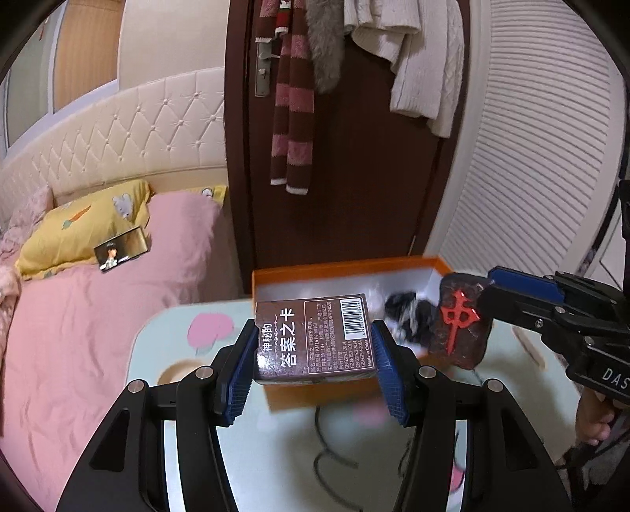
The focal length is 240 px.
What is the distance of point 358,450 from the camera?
16.6 centimetres

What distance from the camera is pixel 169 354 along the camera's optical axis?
0.227 m

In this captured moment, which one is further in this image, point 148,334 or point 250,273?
point 250,273

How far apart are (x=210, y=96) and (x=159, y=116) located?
19.3 centimetres

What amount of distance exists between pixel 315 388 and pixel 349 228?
80.7 centimetres

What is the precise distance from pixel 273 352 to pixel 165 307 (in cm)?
41.0

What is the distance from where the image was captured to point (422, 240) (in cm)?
98.6

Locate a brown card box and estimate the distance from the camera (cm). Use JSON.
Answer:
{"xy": [315, 339], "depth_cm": 10.6}

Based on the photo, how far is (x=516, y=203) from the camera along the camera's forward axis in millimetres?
511

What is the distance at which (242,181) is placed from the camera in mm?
754

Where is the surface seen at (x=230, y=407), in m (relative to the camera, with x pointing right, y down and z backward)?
(-0.026, 0.046, -0.064)

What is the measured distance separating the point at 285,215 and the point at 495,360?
782 mm

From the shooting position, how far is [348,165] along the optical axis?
2.502 ft

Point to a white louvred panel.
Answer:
[531, 177]

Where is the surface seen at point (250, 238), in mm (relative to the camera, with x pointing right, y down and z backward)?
(-240, -95, -904)

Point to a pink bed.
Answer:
(98, 314)

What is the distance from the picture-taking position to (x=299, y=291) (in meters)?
0.274

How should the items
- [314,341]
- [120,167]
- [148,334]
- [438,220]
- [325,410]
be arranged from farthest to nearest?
[438,220] → [120,167] → [148,334] → [325,410] → [314,341]

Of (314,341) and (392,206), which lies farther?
(392,206)

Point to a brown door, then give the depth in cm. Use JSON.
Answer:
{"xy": [354, 177], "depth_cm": 79.0}

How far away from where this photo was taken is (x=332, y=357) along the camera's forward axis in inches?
3.96

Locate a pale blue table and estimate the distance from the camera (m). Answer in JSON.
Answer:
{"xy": [275, 453], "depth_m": 0.161}

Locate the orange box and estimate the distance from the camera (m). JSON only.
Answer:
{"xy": [343, 269], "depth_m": 0.272}
